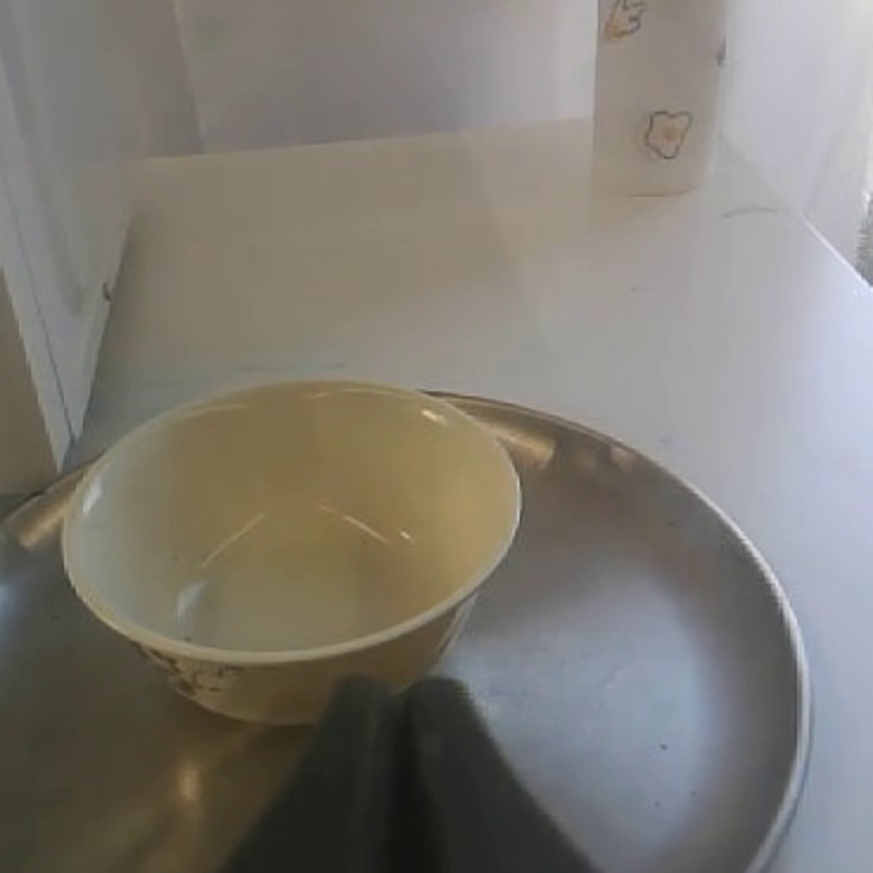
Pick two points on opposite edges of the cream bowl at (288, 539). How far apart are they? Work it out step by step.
Physical size ≈ 12.7 cm
Edges: (103, 619), (510, 462)
Size in the image = √((510 − 103)² + (619 − 462)²) = 436 px
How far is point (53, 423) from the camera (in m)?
0.433
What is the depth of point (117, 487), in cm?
37.2
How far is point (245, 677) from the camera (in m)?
0.302
